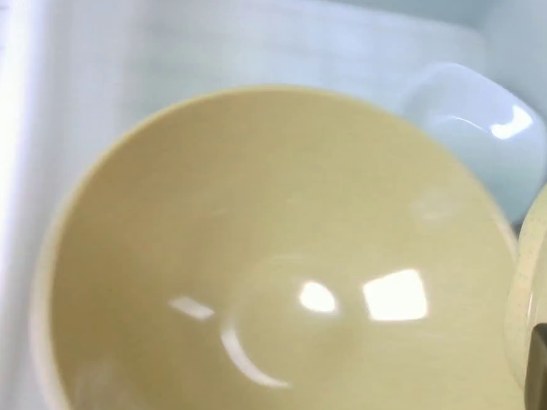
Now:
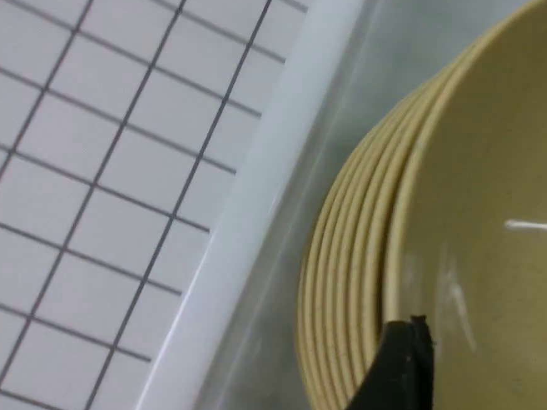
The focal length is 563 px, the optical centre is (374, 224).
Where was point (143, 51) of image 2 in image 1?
out of view
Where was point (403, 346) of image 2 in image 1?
on the gripper
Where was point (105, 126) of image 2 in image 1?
out of view
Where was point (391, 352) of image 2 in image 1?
on the gripper
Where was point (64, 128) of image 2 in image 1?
out of view
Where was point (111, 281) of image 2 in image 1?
out of view
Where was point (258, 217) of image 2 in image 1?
out of view
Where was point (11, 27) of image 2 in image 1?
out of view
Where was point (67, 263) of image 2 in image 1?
out of view
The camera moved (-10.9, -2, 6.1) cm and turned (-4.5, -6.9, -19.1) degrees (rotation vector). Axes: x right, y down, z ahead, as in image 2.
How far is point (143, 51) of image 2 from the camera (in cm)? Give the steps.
In image 1: out of view, so can't triangulate
Estimated depth ≈ 30.9 cm
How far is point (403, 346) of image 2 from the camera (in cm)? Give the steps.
In image 1: it moves with the camera, so can't triangulate
Estimated depth ≈ 9.8 cm
